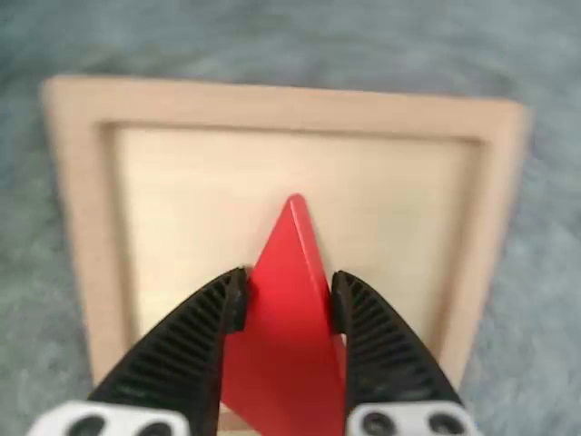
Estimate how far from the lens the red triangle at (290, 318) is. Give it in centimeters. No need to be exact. 13 cm.
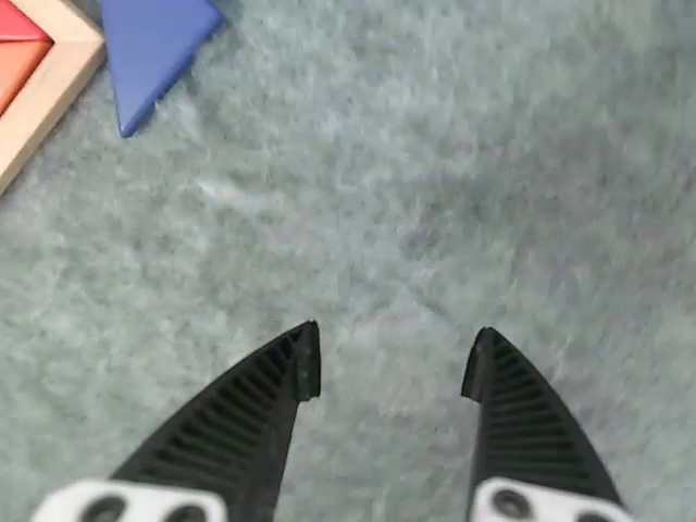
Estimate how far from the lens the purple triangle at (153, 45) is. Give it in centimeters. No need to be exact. 15 cm.
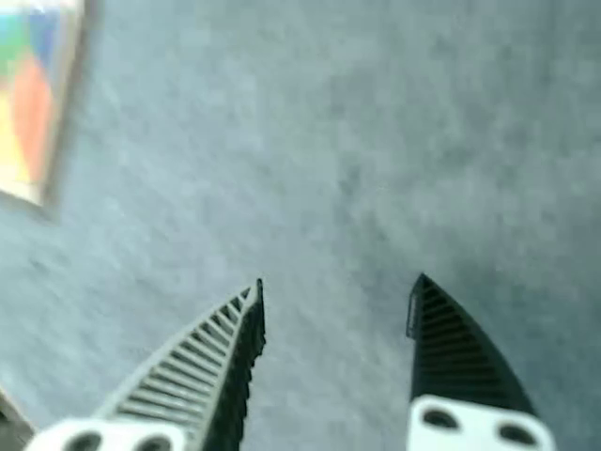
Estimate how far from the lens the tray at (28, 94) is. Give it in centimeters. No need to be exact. 24 cm.
